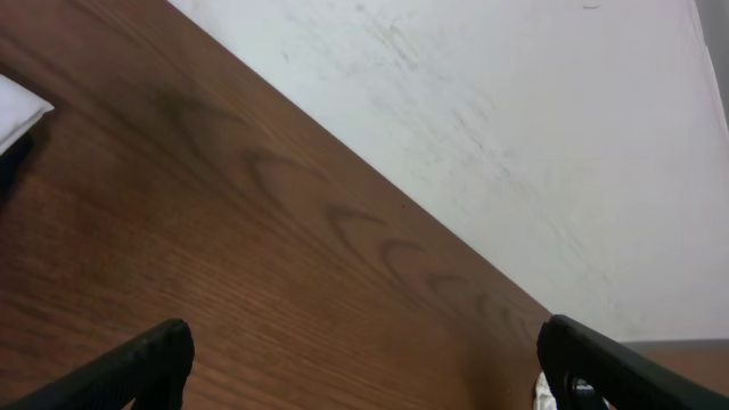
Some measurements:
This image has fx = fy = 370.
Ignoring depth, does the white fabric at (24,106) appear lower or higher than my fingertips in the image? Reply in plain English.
The white fabric at (24,106) is higher in the image.
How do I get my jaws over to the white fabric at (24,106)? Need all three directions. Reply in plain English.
To get to the white fabric at (24,106): 190 millimeters left, 32 millimeters up and 136 millimeters forward.
